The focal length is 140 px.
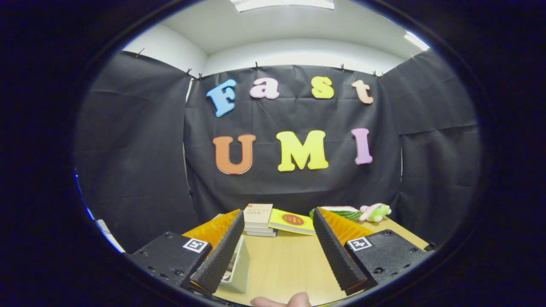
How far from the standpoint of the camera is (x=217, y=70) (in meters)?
1.100

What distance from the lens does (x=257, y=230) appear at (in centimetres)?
62.8

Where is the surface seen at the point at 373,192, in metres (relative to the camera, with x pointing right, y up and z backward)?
(0.799, -0.321, -0.938)

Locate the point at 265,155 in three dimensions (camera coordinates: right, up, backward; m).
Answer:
(-0.092, 0.025, -0.997)

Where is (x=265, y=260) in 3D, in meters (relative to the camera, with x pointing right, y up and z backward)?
(-0.054, -0.488, -0.435)

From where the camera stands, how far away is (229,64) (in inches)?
43.13

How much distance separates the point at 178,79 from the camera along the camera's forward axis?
0.825 meters

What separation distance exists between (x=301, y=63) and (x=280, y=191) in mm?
1322

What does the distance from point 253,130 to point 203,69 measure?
45.89 inches

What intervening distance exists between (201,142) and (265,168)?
1.913ft

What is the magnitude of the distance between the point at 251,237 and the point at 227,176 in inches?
21.72

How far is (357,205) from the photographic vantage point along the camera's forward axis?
0.943 m

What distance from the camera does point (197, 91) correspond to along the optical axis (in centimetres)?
102.3

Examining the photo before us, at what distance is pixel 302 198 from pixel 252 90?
1.054 m

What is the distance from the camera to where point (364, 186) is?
946mm

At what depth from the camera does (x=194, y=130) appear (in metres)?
0.992

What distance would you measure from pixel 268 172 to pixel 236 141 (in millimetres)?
362

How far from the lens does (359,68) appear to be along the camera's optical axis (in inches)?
37.37
